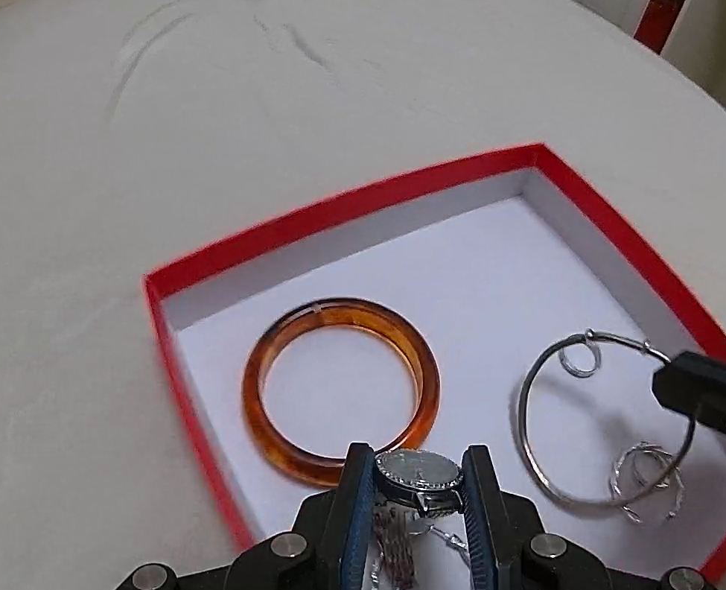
Along the viewing direction, how far away is the spot at pixel column 249, row 83, in inches? -> Approx. 12.9 inches
Give the depth of the spot at pixel column 67, row 183 relative to the camera. (Unit: inches) -> Approx. 9.9 inches
Where along the depth axis is the spot at pixel column 243, row 430, counting from the camera, in inches? -> Approx. 6.5 inches
How much distance separates the camera from the spot at pixel column 724, row 524, in inches? -> Approx. 5.6 inches
